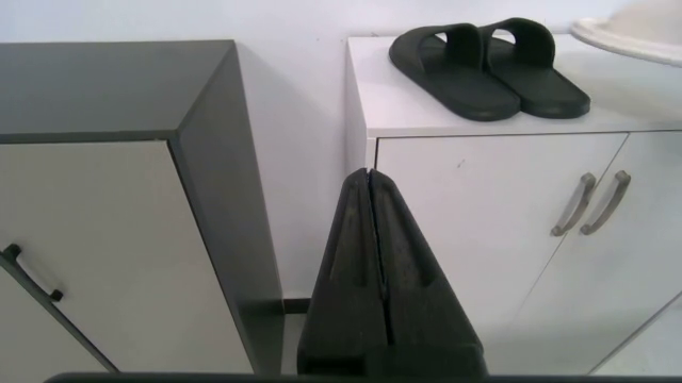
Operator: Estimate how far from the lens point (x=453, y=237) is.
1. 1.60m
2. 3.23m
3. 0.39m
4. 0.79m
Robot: 3.
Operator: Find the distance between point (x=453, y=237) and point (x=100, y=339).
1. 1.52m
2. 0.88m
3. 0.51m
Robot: 3.
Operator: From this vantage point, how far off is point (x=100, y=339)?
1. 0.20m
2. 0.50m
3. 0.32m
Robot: 2.
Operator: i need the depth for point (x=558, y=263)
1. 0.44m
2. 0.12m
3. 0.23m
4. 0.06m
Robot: 1.
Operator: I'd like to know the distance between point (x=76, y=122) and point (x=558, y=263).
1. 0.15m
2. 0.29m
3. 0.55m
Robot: 3.
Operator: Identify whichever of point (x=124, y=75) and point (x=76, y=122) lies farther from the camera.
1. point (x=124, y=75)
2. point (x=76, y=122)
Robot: 1.
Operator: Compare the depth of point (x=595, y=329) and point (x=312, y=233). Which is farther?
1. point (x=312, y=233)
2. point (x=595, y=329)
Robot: 1.
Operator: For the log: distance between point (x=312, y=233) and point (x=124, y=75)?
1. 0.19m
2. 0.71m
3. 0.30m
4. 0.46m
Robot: 4.
